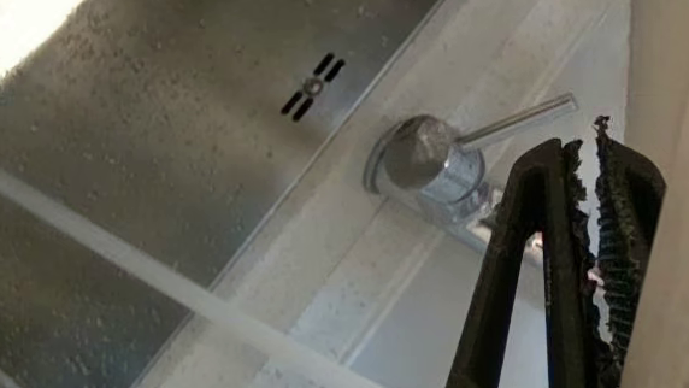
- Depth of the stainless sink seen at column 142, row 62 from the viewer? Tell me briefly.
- 61.8cm.
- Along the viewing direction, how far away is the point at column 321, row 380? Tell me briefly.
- That's 58.0cm.
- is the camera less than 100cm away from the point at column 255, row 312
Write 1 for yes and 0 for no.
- 1
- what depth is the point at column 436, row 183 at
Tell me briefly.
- The point at column 436, row 183 sits about 54.6cm away.
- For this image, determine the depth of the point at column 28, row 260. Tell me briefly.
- I'd say 58.4cm.
